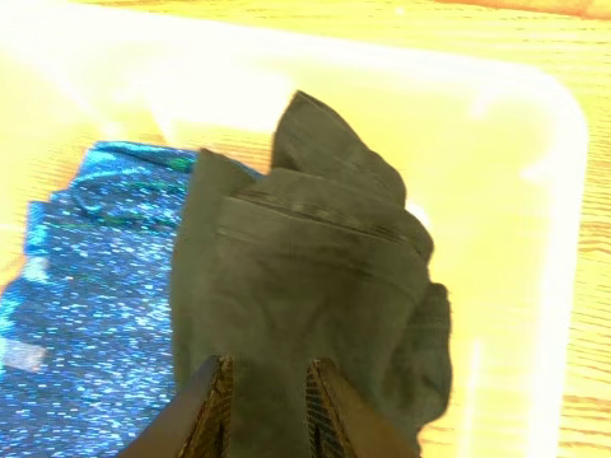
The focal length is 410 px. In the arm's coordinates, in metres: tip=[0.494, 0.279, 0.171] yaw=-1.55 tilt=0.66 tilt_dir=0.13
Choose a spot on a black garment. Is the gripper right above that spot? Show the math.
Black garment: pixel (303, 286)
Where the gripper would land: (282, 353)
Error right in the image ≈ 0.009 m
Error up in the image ≈ 0.028 m
Image right, in the arm's axes = (cos(yaw), sin(yaw)) = (cos(-1.55), sin(-1.55)) = (0.021, -1.000)
Image up, in the arm's axes = (-sin(yaw), cos(yaw)) = (1.000, 0.021)
Move = error right × image right + error up × image up = 0.009 × (0.021, -1.000) + 0.028 × (1.000, 0.021) = (0.028, -0.008) m
Target = tip + move = (0.494, 0.279) + (0.028, -0.008) = (0.522, 0.271) m
Distance to move = √(0.028² + (-0.008)²) = 0.029 m
Lined up (within 0.02 m)? 0.029 ≥ 0.02, so no
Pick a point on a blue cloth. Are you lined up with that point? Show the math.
Blue cloth: pixel (69, 386)
Where the gripper would land: (282, 353)
Error right in the image ≈ -0.105 m
Error up in the image ≈ -0.019 m
Image right, in the arm's axes = (cos(yaw), sin(yaw)) = (cos(-1.55), sin(-1.55)) = (0.021, -1.000)
Image up, in the arm's axes = (-sin(yaw), cos(yaw)) = (1.000, 0.021)
Move = error right × image right + error up × image up = -0.105 × (0.021, -1.000) + (-0.019) × (1.000, 0.021) = (-0.021, 0.105) m
Target = tip + move = (0.494, 0.279) + (-0.021, 0.105) = (0.473, 0.384) m
Distance to move = √((-0.021)² + 0.105²) = 0.107 m
Lined up (within 0.02 m)? 0.107 ≥ 0.02, so no
